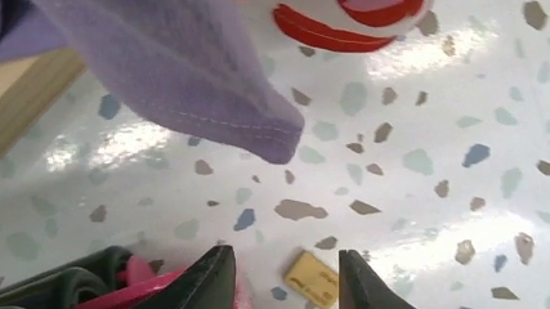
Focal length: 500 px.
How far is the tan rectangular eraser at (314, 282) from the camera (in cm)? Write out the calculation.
Real size ≈ 2.1 cm
Edge pixels: (305, 295), (327, 266)
Size in the image = √((327 − 305)² + (295 − 266)²) = 36 px
Distance = focal length × real size ÷ size in the image = 500 × 2.1 ÷ 36 = 29.2 cm
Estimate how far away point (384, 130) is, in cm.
30.8
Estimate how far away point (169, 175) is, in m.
0.30
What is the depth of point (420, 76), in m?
0.31
